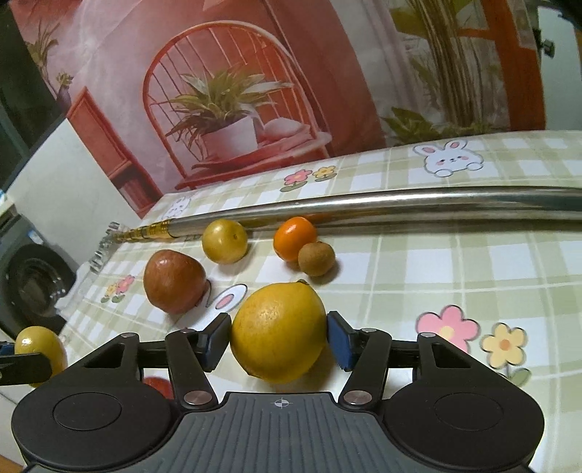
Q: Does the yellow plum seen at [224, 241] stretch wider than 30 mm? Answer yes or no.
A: Yes
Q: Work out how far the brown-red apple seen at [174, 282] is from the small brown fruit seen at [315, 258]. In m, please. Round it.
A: 0.13 m
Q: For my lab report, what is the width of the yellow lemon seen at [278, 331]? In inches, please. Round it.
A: 2 in
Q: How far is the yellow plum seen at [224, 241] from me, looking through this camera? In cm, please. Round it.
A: 26 cm
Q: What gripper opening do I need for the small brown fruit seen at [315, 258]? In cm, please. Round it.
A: 3 cm
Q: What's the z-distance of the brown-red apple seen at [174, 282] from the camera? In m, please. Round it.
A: 0.23 m
